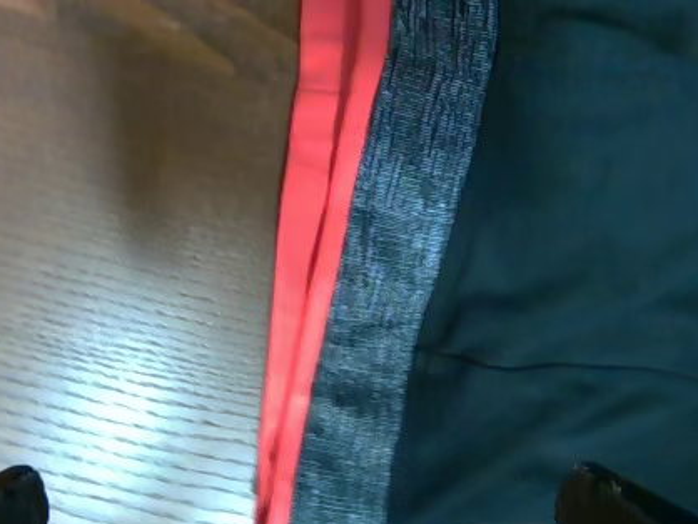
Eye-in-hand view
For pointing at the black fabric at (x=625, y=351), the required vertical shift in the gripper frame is down.
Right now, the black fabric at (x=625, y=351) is 20.0 cm from the gripper tips.
